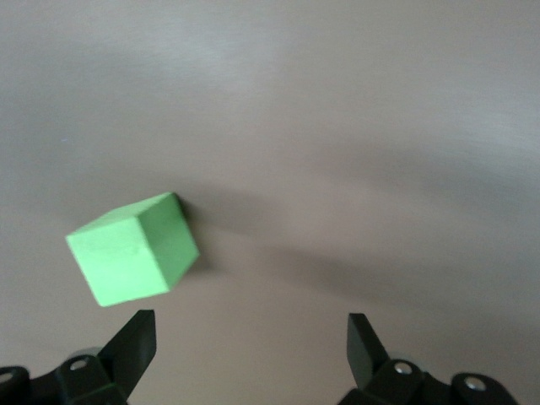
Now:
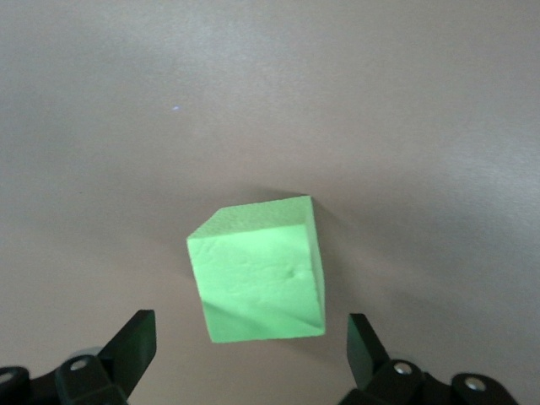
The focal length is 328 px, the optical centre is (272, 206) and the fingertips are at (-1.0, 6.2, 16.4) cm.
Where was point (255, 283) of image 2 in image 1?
[115, 261]
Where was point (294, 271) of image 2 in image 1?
[136, 249]
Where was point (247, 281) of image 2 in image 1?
[110, 260]
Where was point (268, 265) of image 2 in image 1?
[120, 247]
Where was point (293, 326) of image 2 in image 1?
[146, 287]
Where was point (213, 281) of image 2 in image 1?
[90, 263]
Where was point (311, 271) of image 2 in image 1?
[147, 247]
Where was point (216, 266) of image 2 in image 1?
[89, 252]
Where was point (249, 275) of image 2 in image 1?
[110, 256]
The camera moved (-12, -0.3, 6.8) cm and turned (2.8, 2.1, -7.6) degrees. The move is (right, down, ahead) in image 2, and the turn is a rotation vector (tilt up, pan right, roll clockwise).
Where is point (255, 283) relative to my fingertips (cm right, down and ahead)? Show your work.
Match in image 1: (115, 261)
Lens distortion: small
Corrected for the turn = (115, 261) rotated by (-2.8, -2.1, 7.6) degrees = (91, 256)
Disparity in x = 91 - 255 = -164 px
Pixels from centre = 91 - 272 = -181 px
Depth = (focal length × move right - pixels from centre × move ahead) / disparity = (328 × (-12) - (-181) × 6.8) / (-164) = (-3936 - (-1230.8)) / (-164) = -2705.2 / (-164) = 16.5 cm
Right of the camera = (x - centre x) × depth / focal length = (255 - 272) × 16.5 / 328 = -0.9 cm
Down from the camera = (y - centre y) × depth / focal length = (283 - 206) × 16.5 / 328 = 3.9 cm
Offset = (right, down, depth) - fingertips = (-0.9, 3.9, 16.5) - (-1.0, 6.2, 16.4) = (0.1, -2.3, 0.1) cm
If I closed now, would that point be between the fingertips? no
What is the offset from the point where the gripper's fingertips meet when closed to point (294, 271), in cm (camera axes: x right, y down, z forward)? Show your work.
Match in image 1: (136, 249)
Lens distortion: small
Corrected for the turn = (136, 249) rotated by (-2.8, -2.1, 7.6) degrees = (115, 247)
Disparity in x = 115 - 294 = -179 px
Pixels from centre = 115 - 272 = -157 px
Depth = (focal length × move right - pixels from centre × move ahead) / disparity = (328 × (-12) - (-157) × 6.8) / (-179) = (-3936 - (-1067.6)) / (-179) = -2868.4 / (-179) = 16.0 cm
Right of the camera = (x - centre x) × depth / focal length = (294 - 272) × 16.0 / 328 = 1.1 cm
Down from the camera = (y - centre y) × depth / focal length = (271 - 206) × 16.0 / 328 = 3.2 cm
Offset = (right, down, depth) - fingertips = (1.1, 3.2, 16.0) - (-1.0, 6.2, 16.4) = (2.1, -3.0, -0.4) cm
If I closed now, would that point be between the fingertips? no
